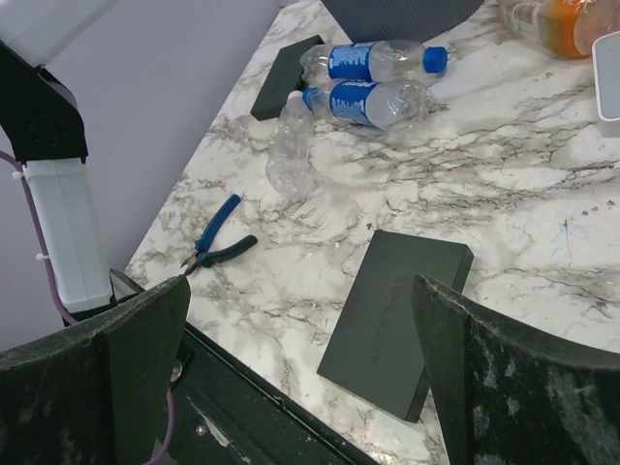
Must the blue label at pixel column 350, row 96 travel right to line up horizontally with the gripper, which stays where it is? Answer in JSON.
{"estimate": false}

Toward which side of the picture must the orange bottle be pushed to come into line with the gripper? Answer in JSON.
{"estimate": "left"}

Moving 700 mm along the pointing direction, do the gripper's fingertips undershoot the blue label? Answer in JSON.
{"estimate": false}

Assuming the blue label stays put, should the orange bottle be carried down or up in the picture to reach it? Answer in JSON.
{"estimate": "down"}

